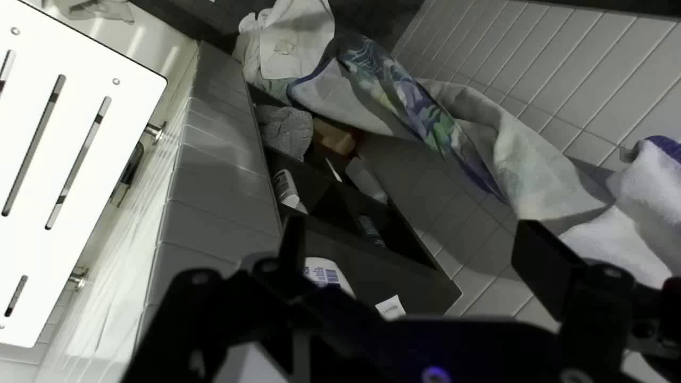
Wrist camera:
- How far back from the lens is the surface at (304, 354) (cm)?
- 9.8 centimetres
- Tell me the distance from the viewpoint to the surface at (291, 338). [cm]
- 10.1 centimetres
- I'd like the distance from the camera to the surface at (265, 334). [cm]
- 11.6 centimetres
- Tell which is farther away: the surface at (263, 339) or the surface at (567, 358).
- the surface at (263, 339)
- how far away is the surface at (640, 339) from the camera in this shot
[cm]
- 11.5 centimetres
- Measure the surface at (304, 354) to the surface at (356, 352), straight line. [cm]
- 2.5 centimetres
